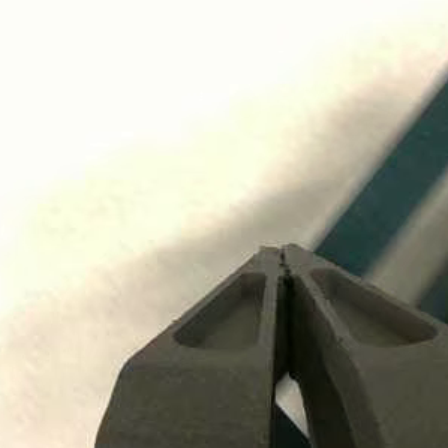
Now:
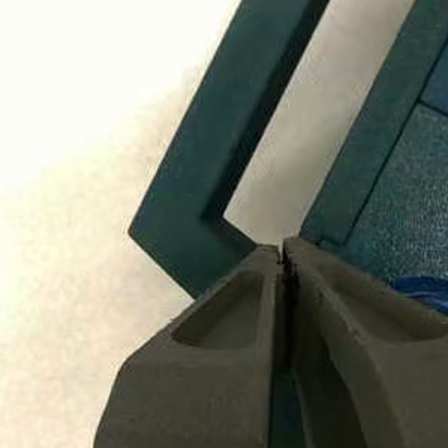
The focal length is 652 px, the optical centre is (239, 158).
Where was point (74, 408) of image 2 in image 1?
out of view
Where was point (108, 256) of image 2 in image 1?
hidden
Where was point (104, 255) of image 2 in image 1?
hidden
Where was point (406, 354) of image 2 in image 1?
on the gripper
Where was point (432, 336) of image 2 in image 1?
on the gripper
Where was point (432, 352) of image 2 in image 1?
on the gripper
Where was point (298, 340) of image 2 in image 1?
on the gripper
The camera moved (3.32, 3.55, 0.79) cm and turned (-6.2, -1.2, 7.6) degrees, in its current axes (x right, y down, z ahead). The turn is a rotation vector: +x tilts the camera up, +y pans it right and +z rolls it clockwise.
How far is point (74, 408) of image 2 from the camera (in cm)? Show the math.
Same point in image 1: out of view, so can't triangulate
Depth by eye ≈ 24.1 cm
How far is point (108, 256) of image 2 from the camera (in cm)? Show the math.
Same point in image 1: hidden, so can't triangulate
Depth by eye ≈ 24.1 cm
